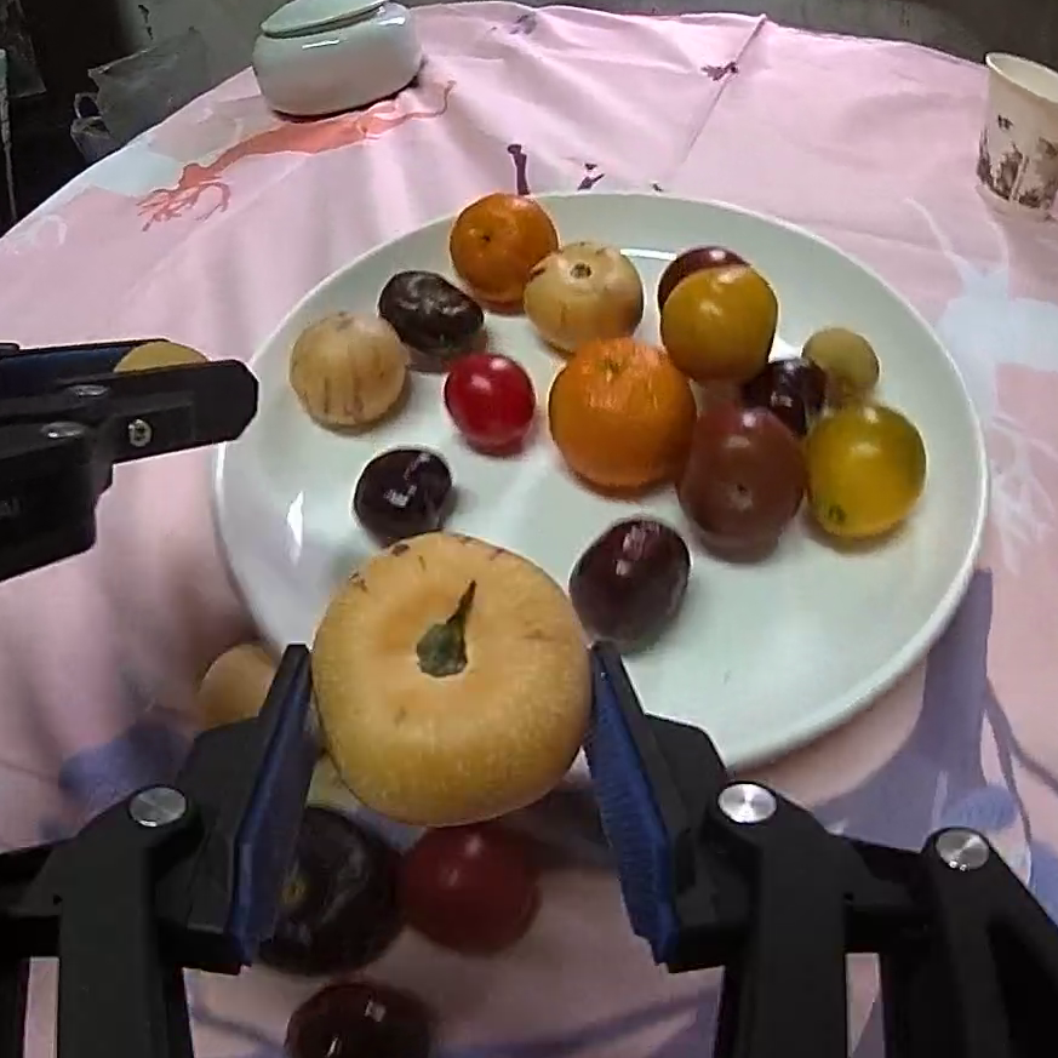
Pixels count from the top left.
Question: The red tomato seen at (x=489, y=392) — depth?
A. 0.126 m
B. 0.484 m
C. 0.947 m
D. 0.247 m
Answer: D

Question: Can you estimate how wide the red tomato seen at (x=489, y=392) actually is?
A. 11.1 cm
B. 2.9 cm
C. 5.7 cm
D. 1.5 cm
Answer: B

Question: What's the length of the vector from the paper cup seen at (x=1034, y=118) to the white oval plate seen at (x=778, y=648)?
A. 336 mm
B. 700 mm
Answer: A

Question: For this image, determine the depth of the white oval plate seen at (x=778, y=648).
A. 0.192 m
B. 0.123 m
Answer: A

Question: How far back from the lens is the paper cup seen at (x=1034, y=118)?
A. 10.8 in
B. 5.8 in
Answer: A

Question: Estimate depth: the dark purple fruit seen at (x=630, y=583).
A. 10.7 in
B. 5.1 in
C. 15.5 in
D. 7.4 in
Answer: D

